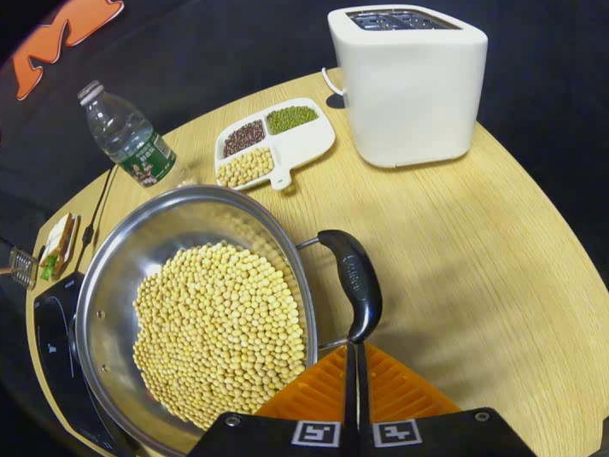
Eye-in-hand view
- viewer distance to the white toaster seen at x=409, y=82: 163 mm
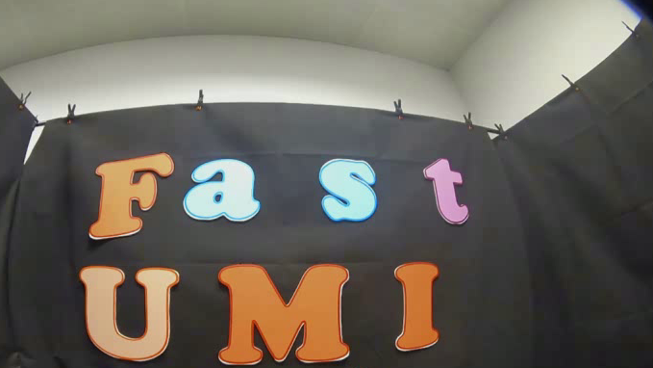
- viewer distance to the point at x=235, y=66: 2040 mm
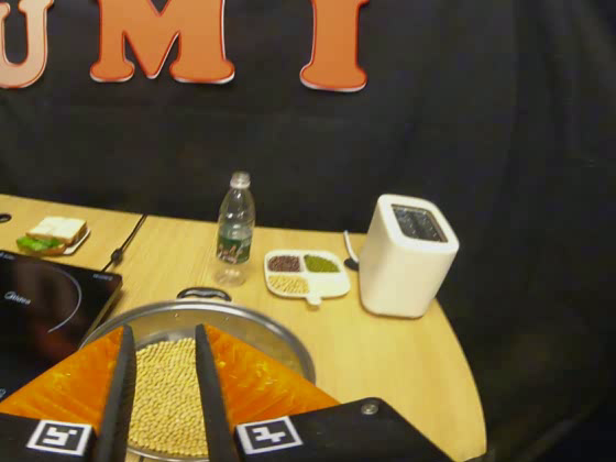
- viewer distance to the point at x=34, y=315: 324 mm
